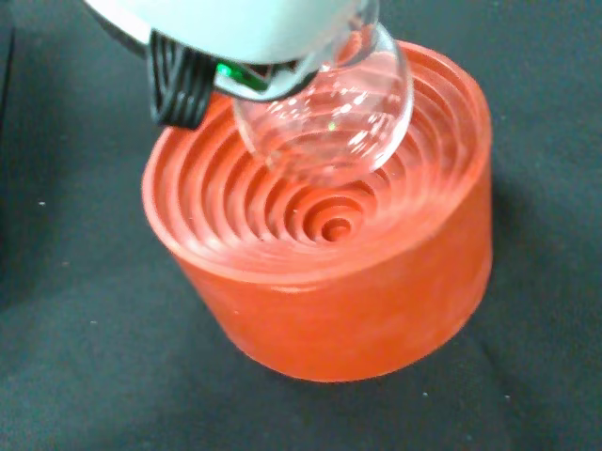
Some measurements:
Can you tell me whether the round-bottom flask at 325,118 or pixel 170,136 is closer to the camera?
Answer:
Should be the round-bottom flask at 325,118.
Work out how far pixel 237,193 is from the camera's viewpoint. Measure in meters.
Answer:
0.175 meters or so.
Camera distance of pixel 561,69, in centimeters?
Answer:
22.4 centimeters or so.
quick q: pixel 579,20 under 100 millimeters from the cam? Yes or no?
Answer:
No
